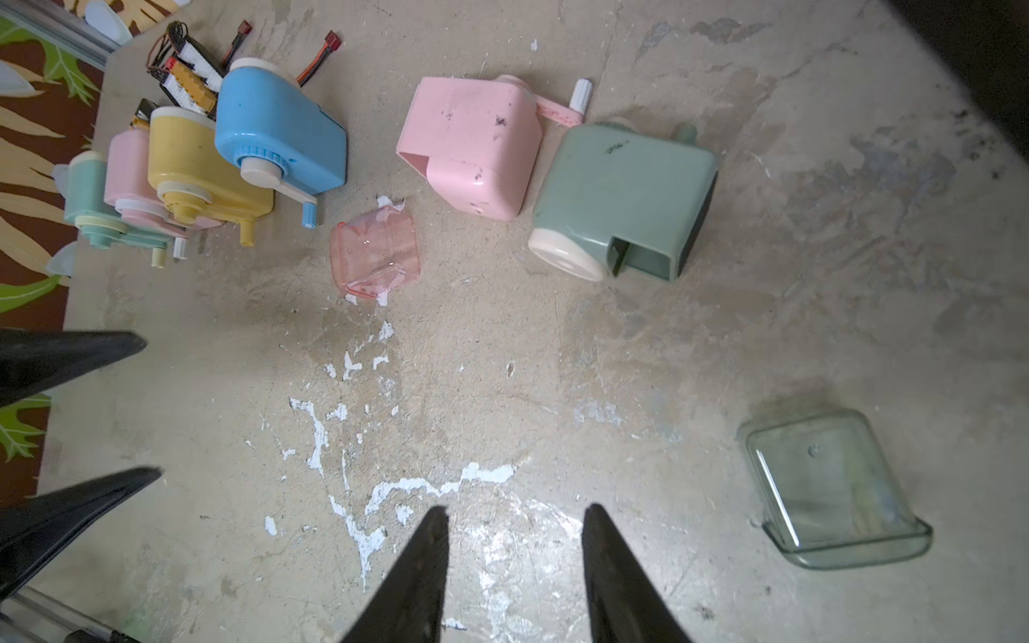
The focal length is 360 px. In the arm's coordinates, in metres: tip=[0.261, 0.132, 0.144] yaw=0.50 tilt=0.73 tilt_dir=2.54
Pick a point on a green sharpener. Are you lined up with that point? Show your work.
Green sharpener: pixel (623, 199)
Spot straight below the gripper: (598, 449)
Offset right in the image ≈ 0.026 m
Offset up in the image ≈ 0.117 m
Image right, in the arm's axes = (cos(yaw), sin(yaw)) = (cos(0.50), sin(0.50)) = (0.878, 0.479)
Image up, in the arm's axes = (-sin(yaw), cos(yaw)) = (-0.479, 0.878)
Move = offset right · image right + offset up · image up = 0.026 · (0.878, 0.479) + 0.117 · (-0.479, 0.878) = (-0.033, 0.115) m
Goal = tip + move = (0.261, 0.132) + (-0.033, 0.115) = (0.228, 0.247) m
Length of the move = √((-0.033)² + 0.115²) = 0.120 m
Lined up (within 0.02 m)? 0.120 ≥ 0.02, so no
